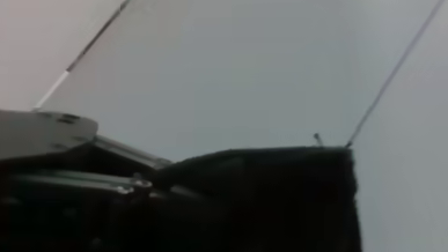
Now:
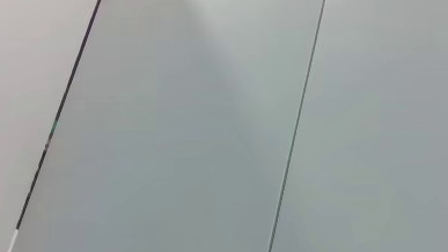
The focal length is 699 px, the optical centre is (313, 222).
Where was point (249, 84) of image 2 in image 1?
out of view
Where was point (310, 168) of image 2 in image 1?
[409, 101]
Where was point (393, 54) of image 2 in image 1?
out of view
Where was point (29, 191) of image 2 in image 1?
[113, 16]
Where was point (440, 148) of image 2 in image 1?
out of view
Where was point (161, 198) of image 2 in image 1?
[244, 73]
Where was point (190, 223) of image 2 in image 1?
[264, 109]
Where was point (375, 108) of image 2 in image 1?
out of view
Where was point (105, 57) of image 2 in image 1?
out of view
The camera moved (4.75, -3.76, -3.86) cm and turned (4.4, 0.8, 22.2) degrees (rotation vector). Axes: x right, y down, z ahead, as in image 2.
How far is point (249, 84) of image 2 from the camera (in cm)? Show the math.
In image 1: out of view, so can't triangulate
Estimated depth: about 87.3 cm
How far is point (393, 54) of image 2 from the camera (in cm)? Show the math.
In image 1: out of view, so can't triangulate
Estimated depth: about 79.1 cm
